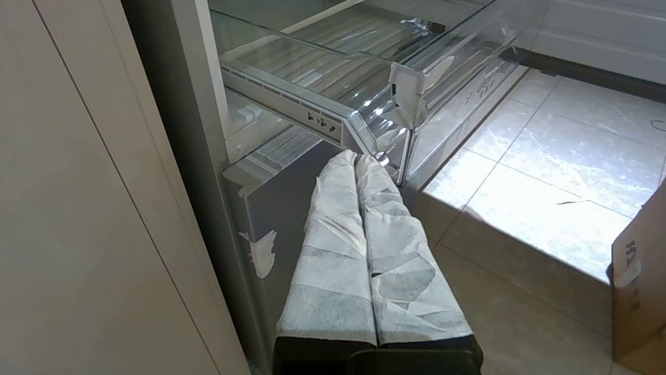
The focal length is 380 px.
**Question:** camera to the fridge drawer @ x=414, y=90 distance pls
Give it in mm. Tell me briefly.
**Answer:** The fridge drawer @ x=414, y=90 appears at a camera distance of 328 mm.

**Question:** camera to the surface at x=0, y=81 distance pls
Give it in mm. Tell me briefly.
**Answer:** The surface at x=0, y=81 appears at a camera distance of 287 mm.

**Question:** camera to the surface at x=608, y=272 distance pls
Give it in mm. Tell me briefly.
**Answer:** The surface at x=608, y=272 appears at a camera distance of 1344 mm.

**Question:** camera to the surface at x=69, y=200 distance pls
Give it in mm. Tell me briefly.
**Answer:** The surface at x=69, y=200 appears at a camera distance of 376 mm.

